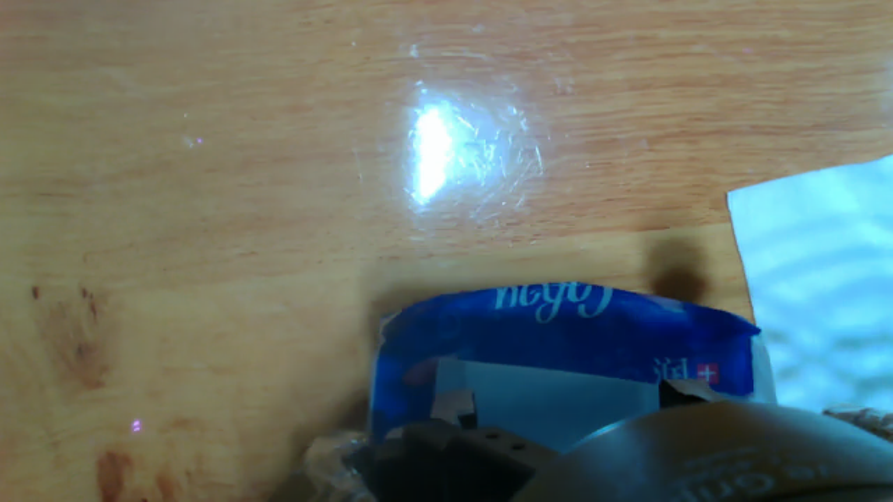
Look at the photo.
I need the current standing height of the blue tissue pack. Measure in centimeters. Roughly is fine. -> 5
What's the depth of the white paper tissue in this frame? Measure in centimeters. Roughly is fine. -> 26
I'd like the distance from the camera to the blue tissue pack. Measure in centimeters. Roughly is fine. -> 23
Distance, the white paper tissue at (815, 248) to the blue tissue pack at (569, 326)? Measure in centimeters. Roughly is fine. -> 11
